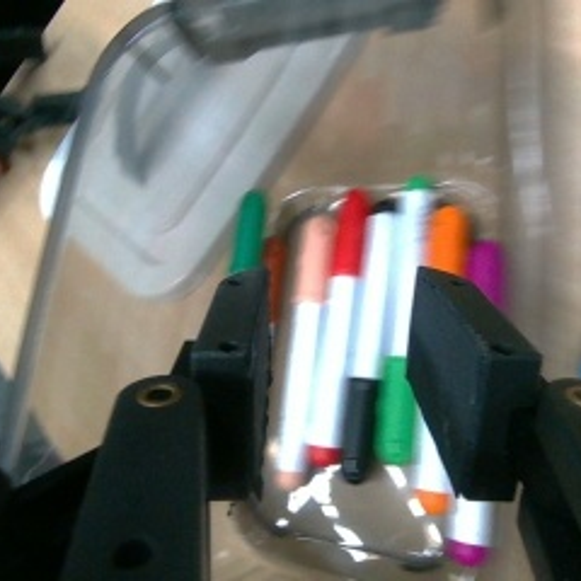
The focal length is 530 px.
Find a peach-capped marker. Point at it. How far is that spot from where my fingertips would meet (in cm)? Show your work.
Where the fingertips would meet: at (331, 320), depth ≈ 11.2 cm
Peach-capped marker: at (318, 228), depth ≈ 27.0 cm
Forward = object depth - fingertip depth = 27.0 - 11.2 = 15.8 cm
Right of the fingertips ≈ 0.6 cm
Down from the fingertips ≈ -3.8 cm
Total distance = √(forward² + right² + down²) = √(15.8² + 0.6² + (-3.8)²) = 16.3 cm
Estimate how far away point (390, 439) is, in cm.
22.9
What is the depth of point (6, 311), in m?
0.387
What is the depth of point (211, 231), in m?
0.316
